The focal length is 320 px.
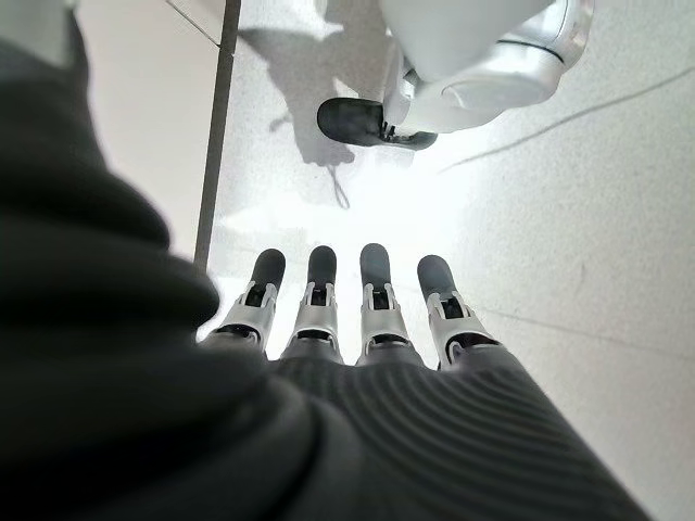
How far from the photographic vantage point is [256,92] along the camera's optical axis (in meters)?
0.50

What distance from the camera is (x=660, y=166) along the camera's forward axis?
449 mm

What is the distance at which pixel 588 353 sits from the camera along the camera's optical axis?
0.52m

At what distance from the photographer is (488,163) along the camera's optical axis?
19.25 inches

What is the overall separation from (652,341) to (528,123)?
393mm

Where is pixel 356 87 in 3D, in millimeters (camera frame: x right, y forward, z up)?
(58, 488, 267)

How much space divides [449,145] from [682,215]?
1.153ft

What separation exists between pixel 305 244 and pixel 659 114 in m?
0.55

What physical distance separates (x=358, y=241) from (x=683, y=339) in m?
0.53

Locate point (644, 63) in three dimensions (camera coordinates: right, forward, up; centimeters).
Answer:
(45.3, 42.9, 27.8)

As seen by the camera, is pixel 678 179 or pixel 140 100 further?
pixel 678 179

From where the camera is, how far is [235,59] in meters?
0.49

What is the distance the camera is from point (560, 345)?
0.52 m

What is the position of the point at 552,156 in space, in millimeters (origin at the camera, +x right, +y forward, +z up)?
(344, 472, 157)

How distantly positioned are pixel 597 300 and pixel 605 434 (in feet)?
0.79

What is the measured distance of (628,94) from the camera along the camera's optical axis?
440 millimetres

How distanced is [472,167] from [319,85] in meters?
0.27

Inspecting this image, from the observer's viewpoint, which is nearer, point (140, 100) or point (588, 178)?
point (140, 100)

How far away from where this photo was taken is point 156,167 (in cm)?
37.3

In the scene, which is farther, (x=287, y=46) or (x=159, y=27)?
(x=287, y=46)

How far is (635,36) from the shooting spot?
1.395ft
